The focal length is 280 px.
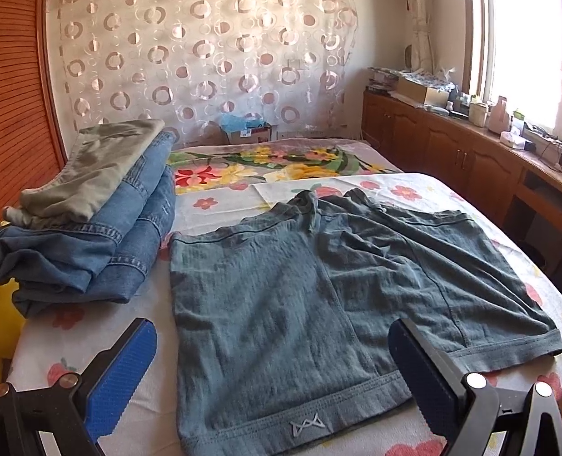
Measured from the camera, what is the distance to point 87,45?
1304 mm

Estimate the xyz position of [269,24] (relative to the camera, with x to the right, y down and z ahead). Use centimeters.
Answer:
(-6.7, -145.5, 161.5)

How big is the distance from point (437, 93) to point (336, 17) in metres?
0.934

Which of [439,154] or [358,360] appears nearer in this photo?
[358,360]

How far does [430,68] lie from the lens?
1.678m

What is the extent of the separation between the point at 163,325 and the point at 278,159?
43.81 inches

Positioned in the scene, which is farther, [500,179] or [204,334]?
[500,179]

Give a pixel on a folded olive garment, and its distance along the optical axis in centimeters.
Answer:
(100, 172), 23.3 centimeters

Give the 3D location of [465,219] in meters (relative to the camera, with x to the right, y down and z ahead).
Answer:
(0.272, -0.017, 0.352)

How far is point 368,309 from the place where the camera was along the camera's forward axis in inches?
9.35

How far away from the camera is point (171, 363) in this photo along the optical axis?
7.54 inches

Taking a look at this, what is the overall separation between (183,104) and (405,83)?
1.567 metres

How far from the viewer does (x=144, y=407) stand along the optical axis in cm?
15.7

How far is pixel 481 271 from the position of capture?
27.3cm

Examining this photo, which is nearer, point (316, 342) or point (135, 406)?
point (135, 406)

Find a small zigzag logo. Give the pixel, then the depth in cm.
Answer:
[305, 424], 15.1 cm

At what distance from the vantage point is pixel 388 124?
189.6 centimetres

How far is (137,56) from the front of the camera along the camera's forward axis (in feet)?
4.885

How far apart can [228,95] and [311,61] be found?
2.199ft
